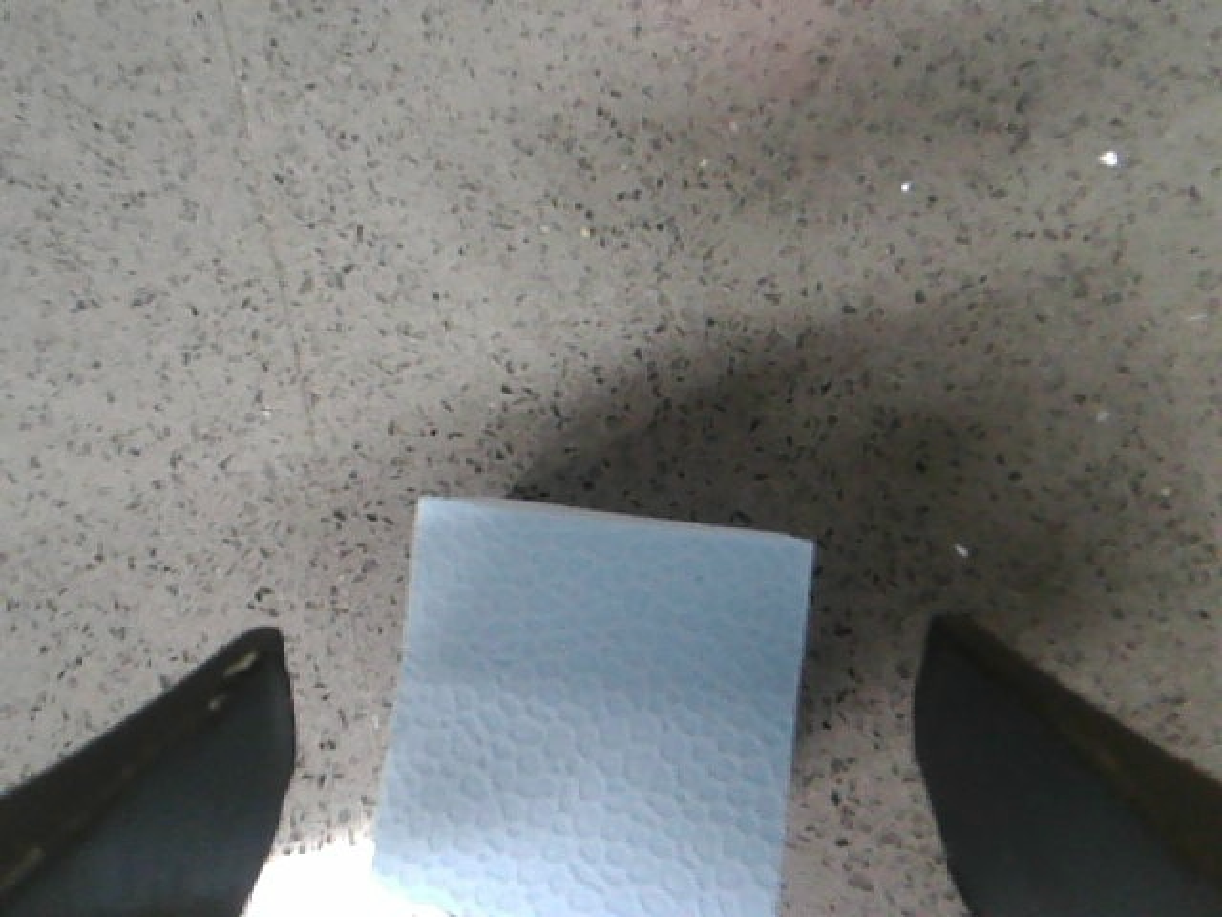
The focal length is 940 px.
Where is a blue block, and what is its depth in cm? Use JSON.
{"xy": [592, 740], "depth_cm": 13.7}
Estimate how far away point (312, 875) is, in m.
0.198
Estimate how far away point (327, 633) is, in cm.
20.3
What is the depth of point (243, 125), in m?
0.216
